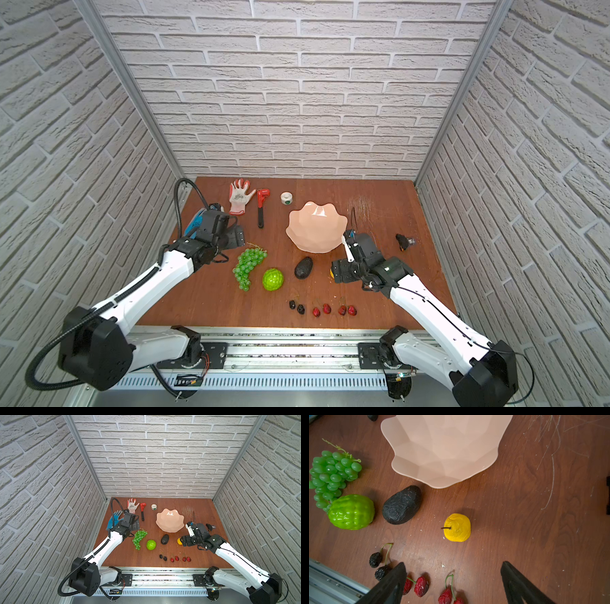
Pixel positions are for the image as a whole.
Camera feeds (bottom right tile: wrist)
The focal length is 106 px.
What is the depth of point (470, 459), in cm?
23.0
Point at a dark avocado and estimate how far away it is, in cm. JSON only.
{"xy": [401, 504], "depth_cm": 20.7}
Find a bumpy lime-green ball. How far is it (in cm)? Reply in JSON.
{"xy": [351, 512], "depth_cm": 21.4}
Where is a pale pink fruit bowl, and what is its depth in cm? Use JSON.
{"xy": [447, 464], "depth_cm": 24.7}
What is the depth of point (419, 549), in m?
0.244
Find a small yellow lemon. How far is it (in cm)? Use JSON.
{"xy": [458, 527], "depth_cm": 18.4}
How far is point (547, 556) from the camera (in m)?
0.206
